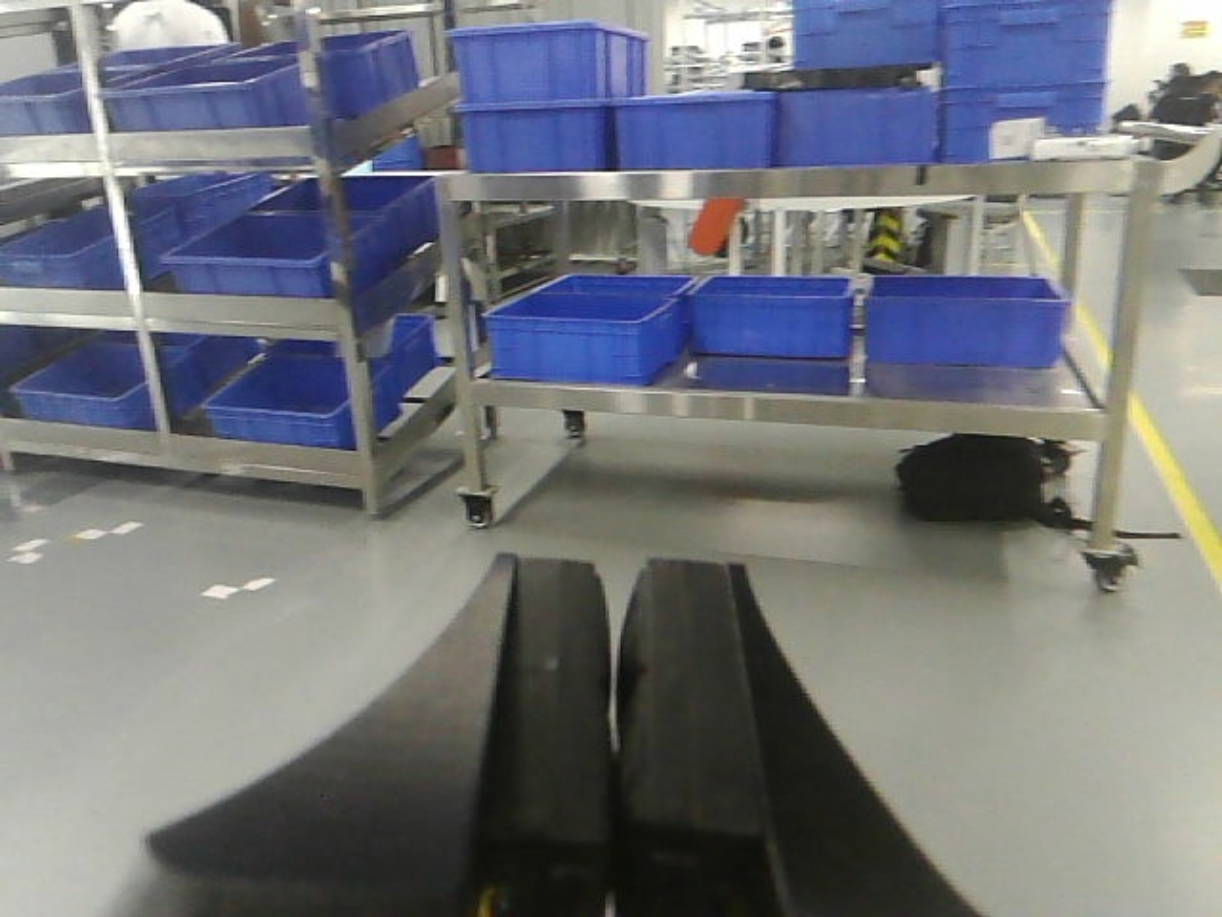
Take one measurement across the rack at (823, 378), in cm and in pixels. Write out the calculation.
Physical size ≈ 137.9 cm
Edge pixels: (458, 399), (1133, 362)
Size in the image = √((1133 − 458)² + (399 − 362)²) = 676 px
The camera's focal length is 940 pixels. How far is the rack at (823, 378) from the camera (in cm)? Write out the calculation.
Distance = focal length × physical size / size in the image = 940 × 137.9 / 676 = 191.8 cm
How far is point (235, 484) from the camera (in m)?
2.585
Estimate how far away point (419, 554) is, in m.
2.151
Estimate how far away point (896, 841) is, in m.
0.070
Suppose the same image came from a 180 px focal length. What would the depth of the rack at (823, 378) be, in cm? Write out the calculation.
Distance = focal length × physical size / size in the image = 180 × 137.9 / 676 = 36.7 cm
